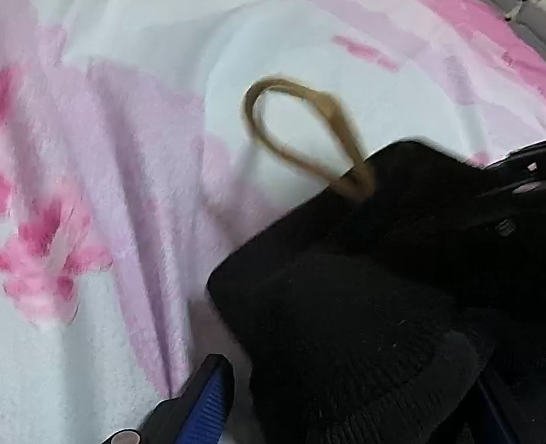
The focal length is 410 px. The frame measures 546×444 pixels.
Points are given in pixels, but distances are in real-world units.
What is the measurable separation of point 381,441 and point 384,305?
0.035 m

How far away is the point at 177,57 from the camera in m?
0.226

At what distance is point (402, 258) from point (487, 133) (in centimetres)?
32.5

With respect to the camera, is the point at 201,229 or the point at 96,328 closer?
the point at 96,328

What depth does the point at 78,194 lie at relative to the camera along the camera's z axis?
0.133 metres

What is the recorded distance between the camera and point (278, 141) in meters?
0.205

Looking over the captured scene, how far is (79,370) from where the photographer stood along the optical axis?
0.301ft

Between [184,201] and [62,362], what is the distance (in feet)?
0.258

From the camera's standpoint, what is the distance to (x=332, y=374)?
9.1cm

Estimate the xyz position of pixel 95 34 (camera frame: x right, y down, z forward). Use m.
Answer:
(-0.114, -0.116, 0.219)

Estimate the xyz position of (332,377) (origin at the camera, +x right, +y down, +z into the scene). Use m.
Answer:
(0.013, 0.037, 0.091)

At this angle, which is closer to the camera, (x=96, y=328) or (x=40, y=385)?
(x=40, y=385)

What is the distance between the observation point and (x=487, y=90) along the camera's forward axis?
1.553ft

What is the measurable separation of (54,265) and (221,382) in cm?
6.0

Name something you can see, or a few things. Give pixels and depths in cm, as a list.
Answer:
- black pants (382, 329): 9.5 cm

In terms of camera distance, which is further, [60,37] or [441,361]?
[60,37]

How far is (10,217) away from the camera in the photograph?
11.2 centimetres

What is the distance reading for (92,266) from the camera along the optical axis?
11.6cm
